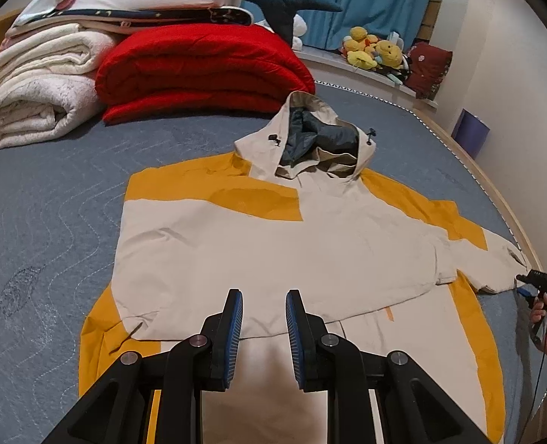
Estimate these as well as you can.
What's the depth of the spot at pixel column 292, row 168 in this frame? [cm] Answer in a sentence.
From the lens, the spot at pixel column 292, row 168 is about 39.0 centimeters away.
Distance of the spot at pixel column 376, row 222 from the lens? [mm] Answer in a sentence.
The spot at pixel column 376, row 222 lies at roughly 365 millimeters from the camera.
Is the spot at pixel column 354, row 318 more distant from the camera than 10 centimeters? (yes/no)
yes
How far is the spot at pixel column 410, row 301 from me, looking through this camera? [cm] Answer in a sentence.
The spot at pixel column 410, row 301 appears at a camera distance of 27.1 centimeters.
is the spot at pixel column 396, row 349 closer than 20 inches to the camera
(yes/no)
yes
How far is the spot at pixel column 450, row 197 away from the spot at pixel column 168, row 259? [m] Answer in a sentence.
Measured in 3D, the distance from the spot at pixel column 450, row 197 to the spot at pixel column 168, row 259 is 0.702 meters.
